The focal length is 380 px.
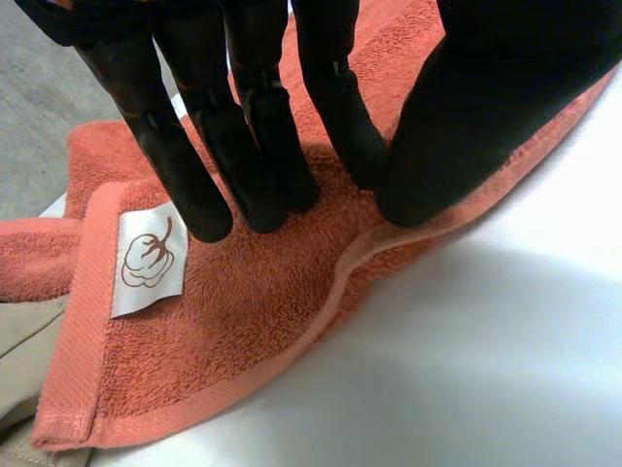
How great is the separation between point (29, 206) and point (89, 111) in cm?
16.7

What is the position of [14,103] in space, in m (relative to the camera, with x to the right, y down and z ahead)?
(-0.399, -0.178, 0.507)

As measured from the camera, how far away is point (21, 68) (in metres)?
0.512

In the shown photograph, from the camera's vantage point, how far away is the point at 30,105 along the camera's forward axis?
52.0 centimetres

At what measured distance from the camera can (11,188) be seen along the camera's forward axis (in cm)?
50.6

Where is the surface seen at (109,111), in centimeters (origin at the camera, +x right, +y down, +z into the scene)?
(-31.9, -19.8, 59.7)

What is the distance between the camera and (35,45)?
1.713 feet

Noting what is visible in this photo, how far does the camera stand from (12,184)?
0.507 metres

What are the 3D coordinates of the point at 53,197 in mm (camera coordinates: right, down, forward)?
(-371, -57, 543)

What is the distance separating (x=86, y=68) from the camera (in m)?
0.571

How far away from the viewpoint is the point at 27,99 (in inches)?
20.37

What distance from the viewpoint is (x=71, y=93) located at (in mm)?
556

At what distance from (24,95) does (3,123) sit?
4.8 cm

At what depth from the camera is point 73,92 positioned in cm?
55.8
